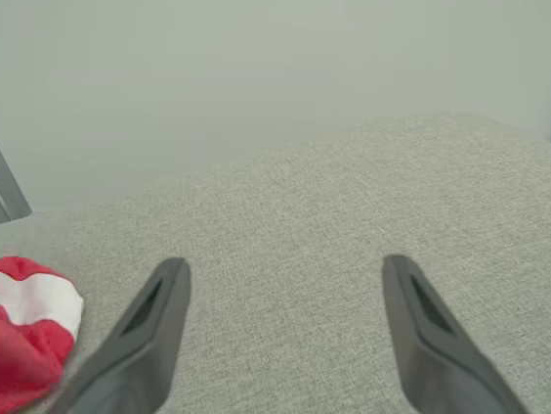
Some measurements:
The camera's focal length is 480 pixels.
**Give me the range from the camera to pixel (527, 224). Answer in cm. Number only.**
28.8

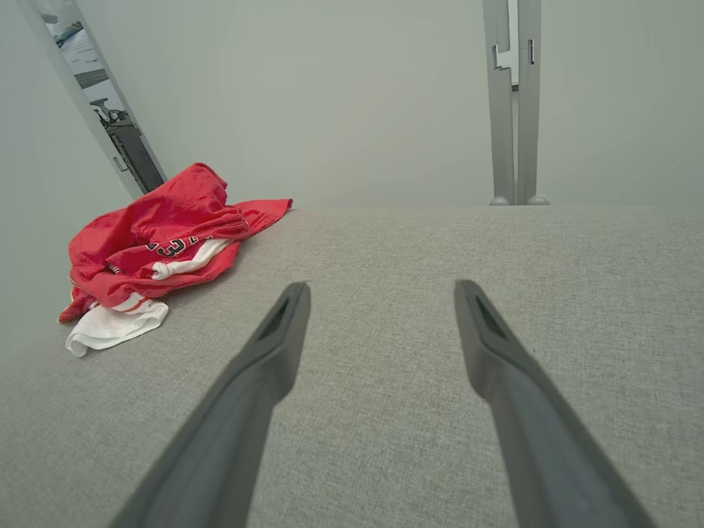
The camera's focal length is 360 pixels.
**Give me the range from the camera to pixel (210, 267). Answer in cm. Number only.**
40.0

